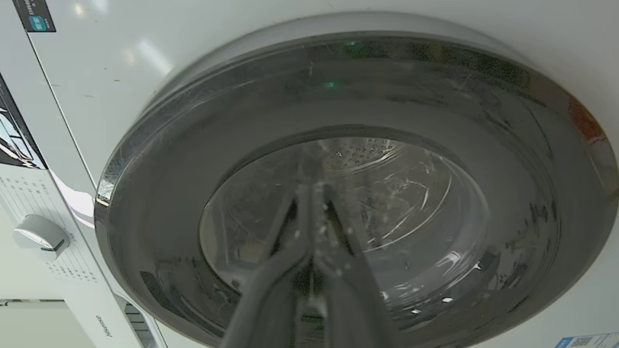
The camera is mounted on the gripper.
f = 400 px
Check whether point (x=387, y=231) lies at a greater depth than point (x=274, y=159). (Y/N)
Y

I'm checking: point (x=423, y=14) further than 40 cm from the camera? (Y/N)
N

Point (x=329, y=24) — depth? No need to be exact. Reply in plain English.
Roughly 27 cm.

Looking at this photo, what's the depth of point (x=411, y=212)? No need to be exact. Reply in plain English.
That's 48 cm.

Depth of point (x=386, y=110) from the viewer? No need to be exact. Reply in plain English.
Somewhere near 30 cm.

